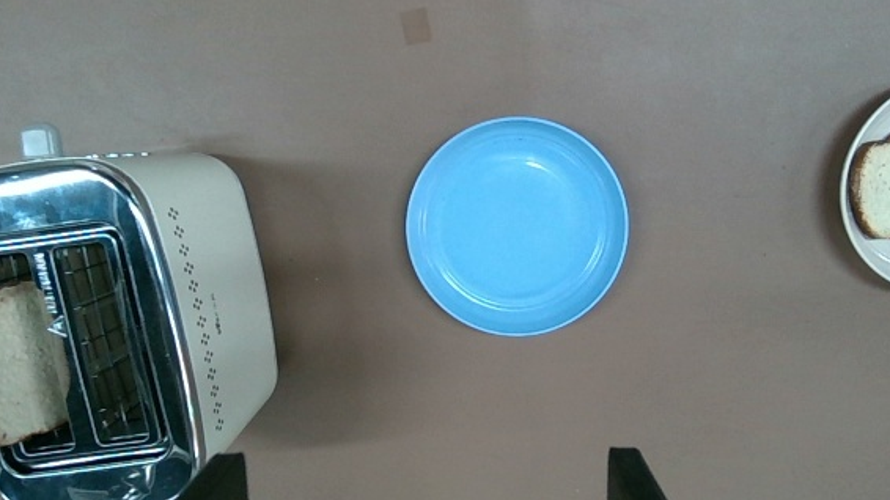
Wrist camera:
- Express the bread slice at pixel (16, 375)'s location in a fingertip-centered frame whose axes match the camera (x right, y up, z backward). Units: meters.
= (-0.283, -0.030, -0.226)
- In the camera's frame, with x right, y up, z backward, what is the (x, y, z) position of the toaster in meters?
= (-0.216, -0.006, -0.390)
